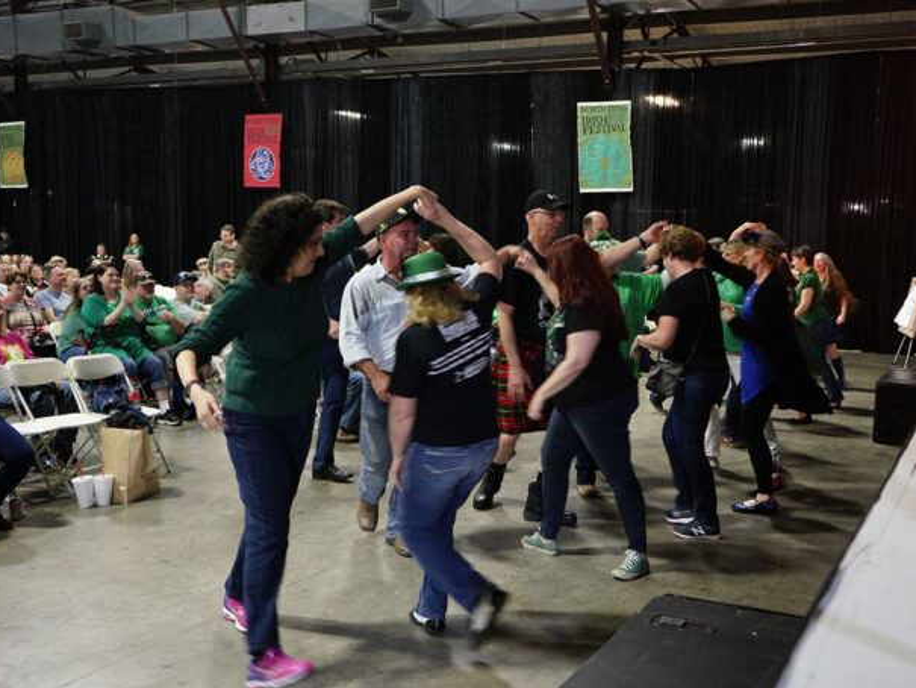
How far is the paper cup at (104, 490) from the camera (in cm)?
507.4
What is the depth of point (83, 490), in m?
5.031
